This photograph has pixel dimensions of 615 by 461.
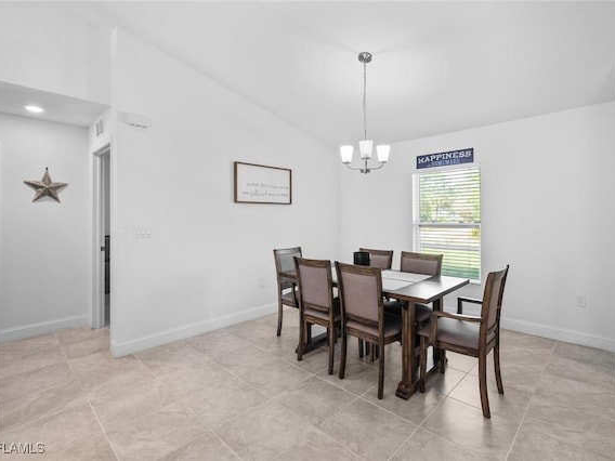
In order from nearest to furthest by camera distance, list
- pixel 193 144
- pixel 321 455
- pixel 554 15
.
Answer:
pixel 321 455 < pixel 554 15 < pixel 193 144

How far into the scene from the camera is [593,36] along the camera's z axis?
2.25 metres

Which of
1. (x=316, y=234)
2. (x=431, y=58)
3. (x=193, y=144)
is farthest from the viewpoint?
(x=316, y=234)

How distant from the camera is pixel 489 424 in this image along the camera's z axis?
1.94 meters

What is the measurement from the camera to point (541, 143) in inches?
130

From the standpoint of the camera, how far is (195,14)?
109 inches

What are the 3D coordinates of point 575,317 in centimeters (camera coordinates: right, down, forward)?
(278, 90, 315)

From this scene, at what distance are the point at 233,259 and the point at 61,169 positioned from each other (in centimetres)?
228

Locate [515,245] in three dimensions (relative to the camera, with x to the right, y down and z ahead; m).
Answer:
(2.39, 0.17, 3.50)

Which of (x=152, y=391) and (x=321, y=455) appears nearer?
(x=321, y=455)

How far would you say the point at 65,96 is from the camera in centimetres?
303

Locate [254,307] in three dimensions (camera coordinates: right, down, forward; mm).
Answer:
(-691, 1026, 4151)

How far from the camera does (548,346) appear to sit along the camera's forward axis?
3077 mm

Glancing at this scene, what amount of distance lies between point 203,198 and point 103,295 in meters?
1.74

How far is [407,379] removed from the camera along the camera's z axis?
2265 mm

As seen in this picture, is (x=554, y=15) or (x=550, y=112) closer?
(x=554, y=15)

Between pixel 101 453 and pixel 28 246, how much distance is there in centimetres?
290

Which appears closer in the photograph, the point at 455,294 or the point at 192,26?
the point at 192,26

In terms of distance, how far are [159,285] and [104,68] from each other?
7.51ft

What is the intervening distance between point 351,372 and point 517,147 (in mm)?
3065

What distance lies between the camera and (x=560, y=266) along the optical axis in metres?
3.22

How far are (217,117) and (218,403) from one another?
118 inches

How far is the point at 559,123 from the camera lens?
10.5 ft
